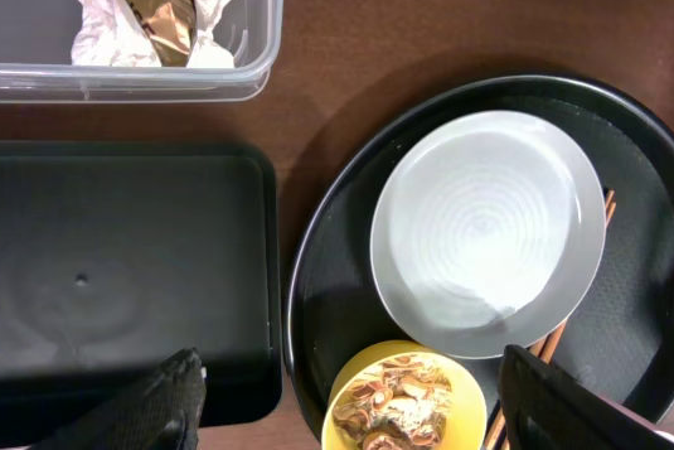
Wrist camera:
Reading the photo left to right like a line of English text, do you come to the shallow black rectangular tray at [77, 274] after or before the photo's centre? Format: JSON

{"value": "before"}

If this photo were rotated 180 degrees, which side would the shallow black rectangular tray at [77, 274] be on, right or left? Format: JSON

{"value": "right"}

Ignoring the half of the frame that the crumpled white paper tissue at [110, 33] is in, which half remains to look at, right or left? Format: JSON

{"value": "right"}

